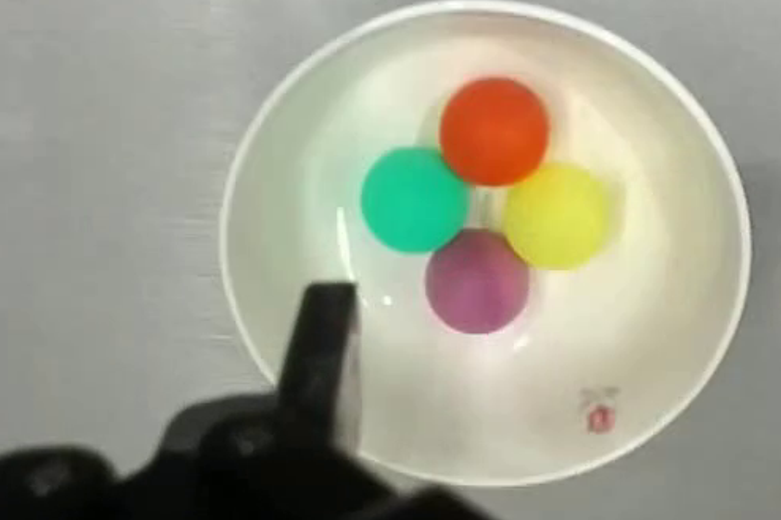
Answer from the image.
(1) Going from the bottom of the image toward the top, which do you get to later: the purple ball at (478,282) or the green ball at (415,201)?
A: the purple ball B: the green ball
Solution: B
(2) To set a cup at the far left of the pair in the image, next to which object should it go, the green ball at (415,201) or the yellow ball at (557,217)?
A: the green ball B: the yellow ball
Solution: A
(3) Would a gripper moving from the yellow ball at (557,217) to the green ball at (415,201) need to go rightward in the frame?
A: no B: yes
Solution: A
